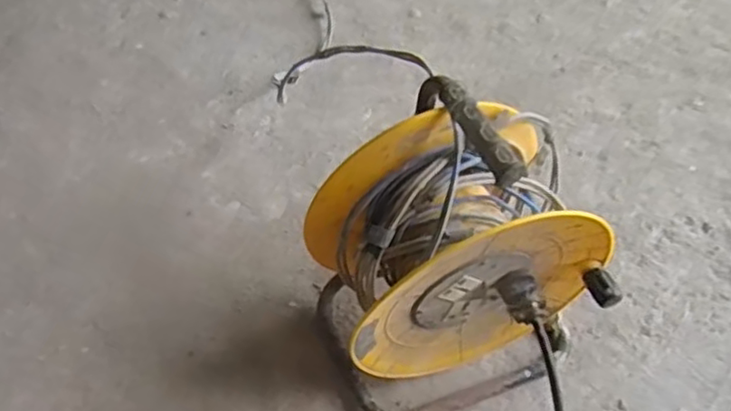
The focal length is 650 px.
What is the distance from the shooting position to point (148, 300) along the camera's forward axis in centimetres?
85.7

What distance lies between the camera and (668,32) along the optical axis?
4.028 feet

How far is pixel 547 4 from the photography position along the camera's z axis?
131.2cm

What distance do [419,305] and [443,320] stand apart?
0.192ft

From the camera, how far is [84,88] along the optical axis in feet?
3.700

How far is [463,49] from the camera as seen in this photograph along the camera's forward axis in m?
1.202

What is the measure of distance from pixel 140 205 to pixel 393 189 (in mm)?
487

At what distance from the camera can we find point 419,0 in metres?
1.302

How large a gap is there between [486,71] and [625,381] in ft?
1.931

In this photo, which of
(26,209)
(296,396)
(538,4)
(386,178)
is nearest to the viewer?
(386,178)

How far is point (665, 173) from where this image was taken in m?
1.012

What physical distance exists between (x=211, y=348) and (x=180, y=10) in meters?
0.769

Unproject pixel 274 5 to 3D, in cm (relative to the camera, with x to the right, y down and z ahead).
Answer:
(-18.8, -39.7, 131.4)

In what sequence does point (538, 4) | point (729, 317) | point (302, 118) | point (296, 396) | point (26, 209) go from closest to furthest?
point (296, 396), point (729, 317), point (26, 209), point (302, 118), point (538, 4)

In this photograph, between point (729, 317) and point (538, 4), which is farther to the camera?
point (538, 4)

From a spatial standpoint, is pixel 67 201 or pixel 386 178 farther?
pixel 67 201

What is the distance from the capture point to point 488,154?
54.9cm

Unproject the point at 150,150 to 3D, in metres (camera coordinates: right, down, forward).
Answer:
(-0.355, -0.089, 1.039)

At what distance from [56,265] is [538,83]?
83.0 centimetres

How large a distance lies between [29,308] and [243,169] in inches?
14.74

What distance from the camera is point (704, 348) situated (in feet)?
2.679

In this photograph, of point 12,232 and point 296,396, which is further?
point 12,232

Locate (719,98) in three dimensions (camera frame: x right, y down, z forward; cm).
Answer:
(56.0, -16.8, 112.4)
